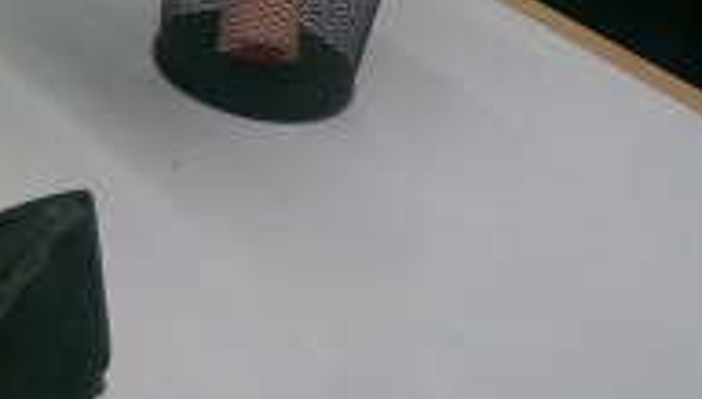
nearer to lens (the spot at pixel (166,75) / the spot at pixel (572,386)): The spot at pixel (572,386).
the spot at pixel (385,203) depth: 0.277 m.
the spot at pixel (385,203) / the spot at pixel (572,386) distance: 0.089 m.
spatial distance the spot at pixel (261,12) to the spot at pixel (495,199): 0.110 m.
